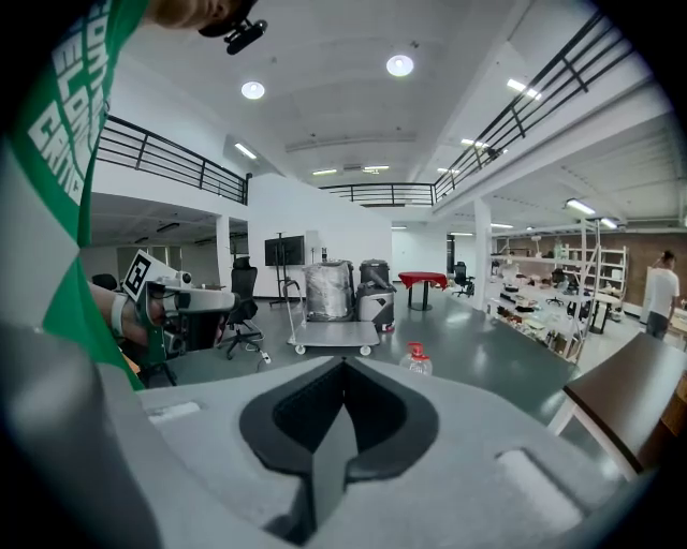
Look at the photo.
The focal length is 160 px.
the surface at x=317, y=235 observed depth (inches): 143.4
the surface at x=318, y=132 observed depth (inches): 205.5
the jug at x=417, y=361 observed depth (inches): 39.4
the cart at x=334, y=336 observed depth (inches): 76.9
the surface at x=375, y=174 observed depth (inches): 304.9
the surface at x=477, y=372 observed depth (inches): 48.9
